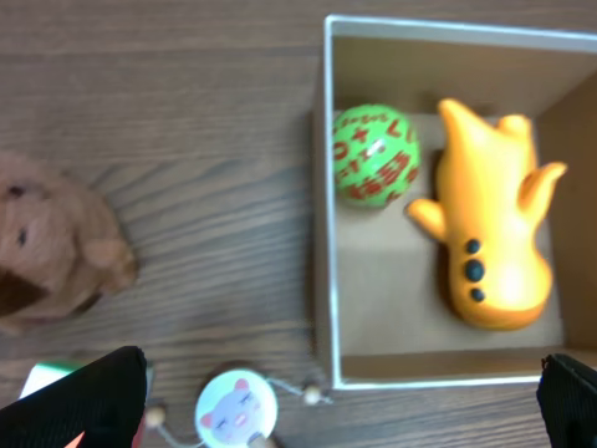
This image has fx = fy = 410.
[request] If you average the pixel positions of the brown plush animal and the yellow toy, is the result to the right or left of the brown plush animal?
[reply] right
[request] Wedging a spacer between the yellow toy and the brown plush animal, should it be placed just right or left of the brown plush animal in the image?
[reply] right
